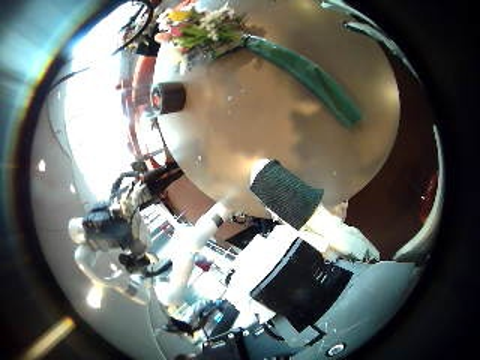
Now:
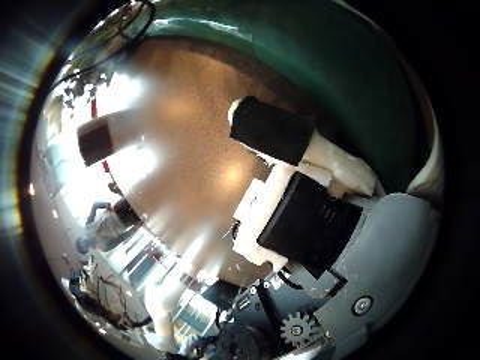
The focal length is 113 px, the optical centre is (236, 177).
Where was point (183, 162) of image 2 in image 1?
[270, 100]
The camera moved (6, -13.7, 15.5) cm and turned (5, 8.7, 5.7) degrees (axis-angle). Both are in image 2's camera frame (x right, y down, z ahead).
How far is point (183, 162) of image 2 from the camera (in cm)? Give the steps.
In image 1: (270, 100)
Lens distortion: too large to triangulate
Depth by eye ≈ 7.0 cm
